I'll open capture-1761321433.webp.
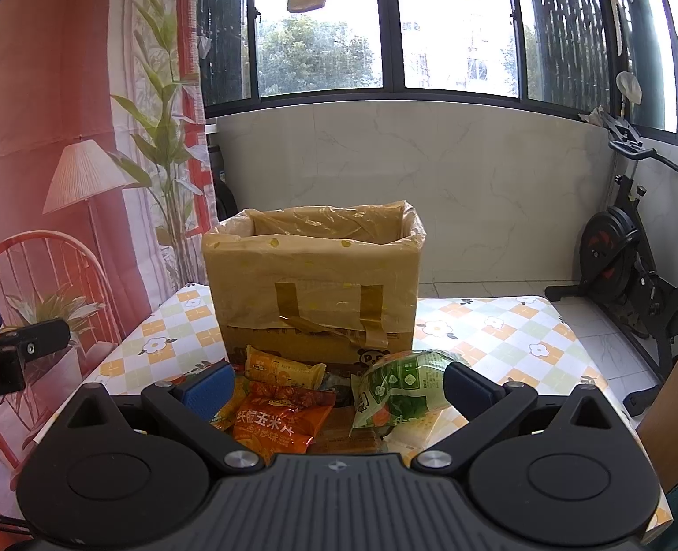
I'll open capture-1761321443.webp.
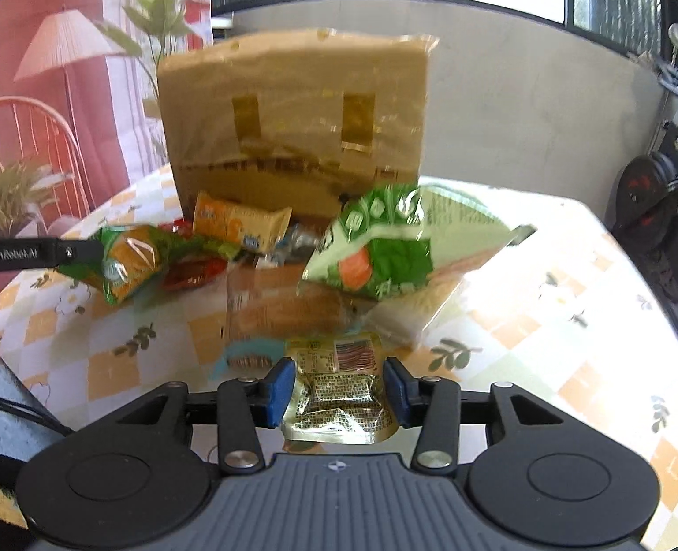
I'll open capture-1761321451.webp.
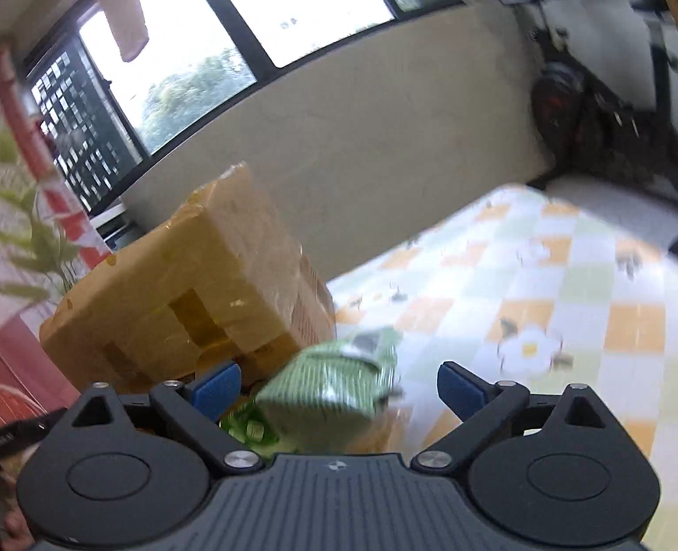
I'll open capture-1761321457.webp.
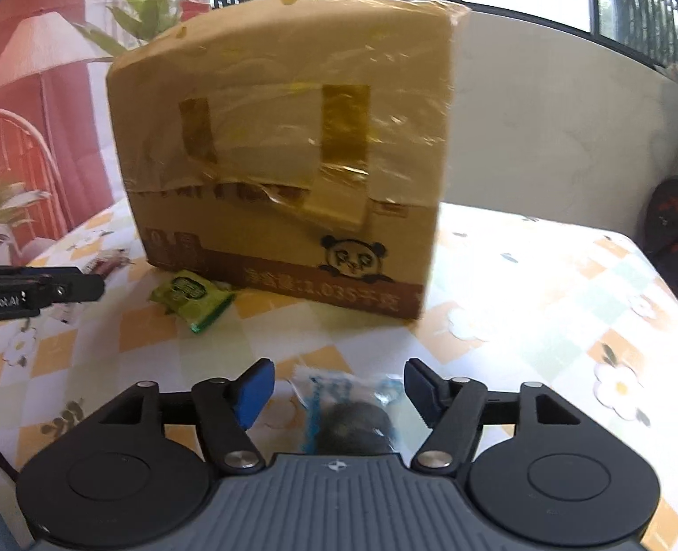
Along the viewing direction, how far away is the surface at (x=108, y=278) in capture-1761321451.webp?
22 centimetres.

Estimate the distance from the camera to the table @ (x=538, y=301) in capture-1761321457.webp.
26 centimetres.

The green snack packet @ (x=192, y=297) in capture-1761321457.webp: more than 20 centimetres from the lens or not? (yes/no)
Yes.

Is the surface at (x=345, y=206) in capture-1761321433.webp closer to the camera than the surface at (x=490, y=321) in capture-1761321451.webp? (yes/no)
No.

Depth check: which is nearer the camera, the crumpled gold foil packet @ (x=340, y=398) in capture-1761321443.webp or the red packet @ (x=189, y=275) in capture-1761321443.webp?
The crumpled gold foil packet.

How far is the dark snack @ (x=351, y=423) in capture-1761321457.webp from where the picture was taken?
12 centimetres.

